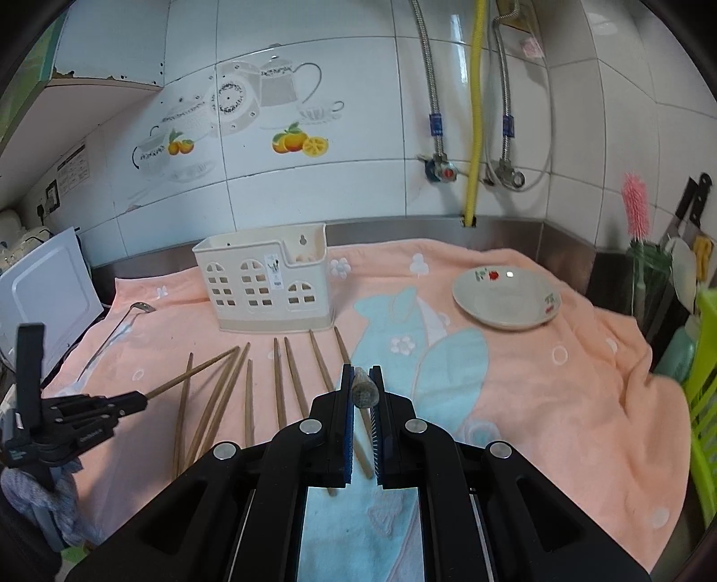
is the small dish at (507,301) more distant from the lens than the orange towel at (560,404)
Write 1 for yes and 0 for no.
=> 1
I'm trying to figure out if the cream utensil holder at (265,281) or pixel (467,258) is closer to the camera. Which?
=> The cream utensil holder at (265,281)
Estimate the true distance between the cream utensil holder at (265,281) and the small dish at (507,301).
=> Approx. 38.0 centimetres
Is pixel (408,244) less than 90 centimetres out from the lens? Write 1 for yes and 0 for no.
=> 1
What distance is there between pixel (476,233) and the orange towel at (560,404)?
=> Approx. 35.3 centimetres
